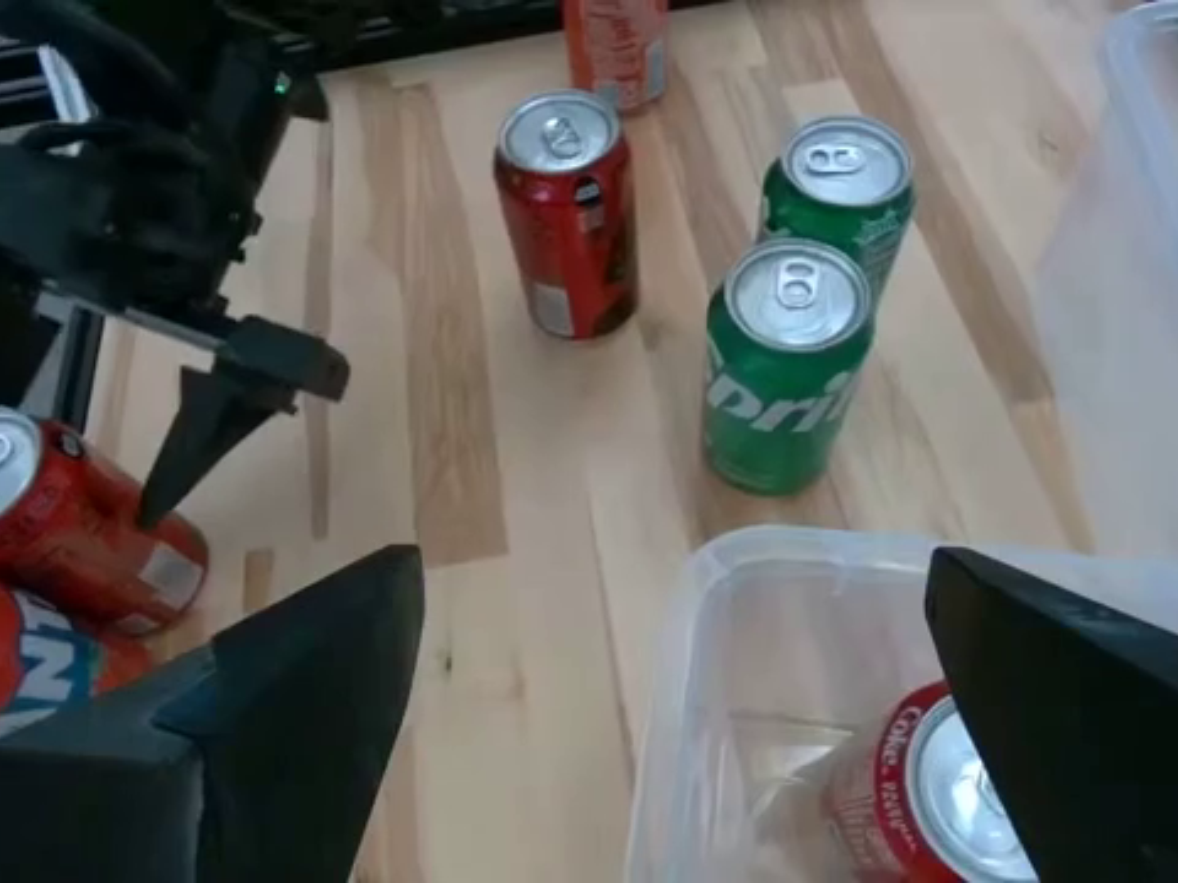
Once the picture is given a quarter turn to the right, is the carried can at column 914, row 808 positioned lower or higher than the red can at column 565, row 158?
Lower.
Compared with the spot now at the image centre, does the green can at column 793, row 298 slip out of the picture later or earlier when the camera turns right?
Later.
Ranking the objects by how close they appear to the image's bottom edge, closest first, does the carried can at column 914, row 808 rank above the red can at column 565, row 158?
Yes.
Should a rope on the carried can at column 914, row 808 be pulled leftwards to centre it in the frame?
Yes.
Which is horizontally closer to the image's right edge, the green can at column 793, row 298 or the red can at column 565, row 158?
The green can.
